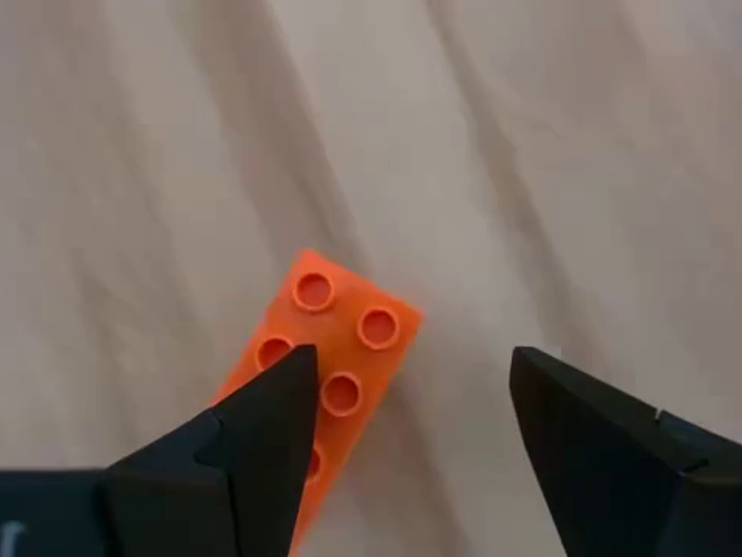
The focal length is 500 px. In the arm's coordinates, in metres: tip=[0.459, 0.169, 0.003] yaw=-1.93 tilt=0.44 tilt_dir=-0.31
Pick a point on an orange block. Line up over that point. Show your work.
Orange block: at (317, 364)
Where the gripper would land: (413, 366)
Gap right in the picture ≈ -0.020 m
Gap up in the picture ≈ 0.001 m
Picture right, in the arm's axes = (cos(yaw), sin(yaw)) = (cos(-1.93), sin(-1.93)) = (-0.352, -0.936)
Picture up, in the arm's axes = (-sin(yaw), cos(yaw)) = (0.936, -0.352)
Move = gap right × picture right + gap up × picture up = -0.020 × (-0.352, -0.936) + 0.001 × (0.936, -0.352) = (0.008, 0.018) m
Target = tip + move = (0.459, 0.169) + (0.008, 0.018) = (0.467, 0.187) m
Length of the move = √(0.008² + 0.018²) = 0.01970 m
Lined up to begin with (within 0.02 m)? 0.01970 < 0.02, so yes
